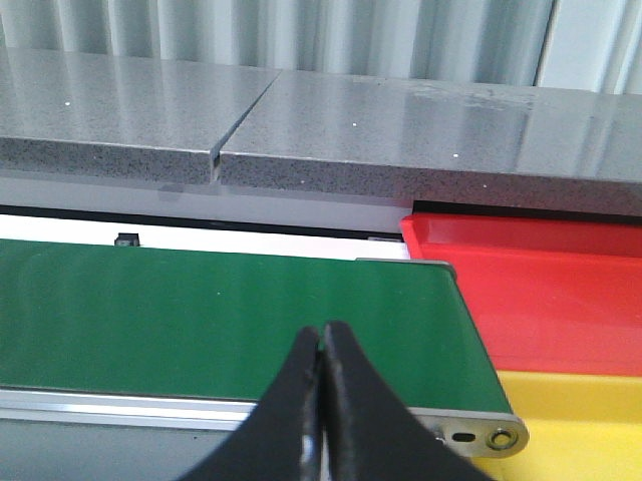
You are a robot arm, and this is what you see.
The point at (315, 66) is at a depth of 106.8 cm.
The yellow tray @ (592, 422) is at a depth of 34.2 cm.
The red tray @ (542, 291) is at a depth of 49.7 cm.
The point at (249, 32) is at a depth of 103.4 cm.
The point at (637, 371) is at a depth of 34.3 cm.
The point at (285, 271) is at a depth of 36.2 cm.
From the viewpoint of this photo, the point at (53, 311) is 30.5 cm away.
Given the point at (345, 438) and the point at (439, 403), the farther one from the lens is the point at (439, 403).
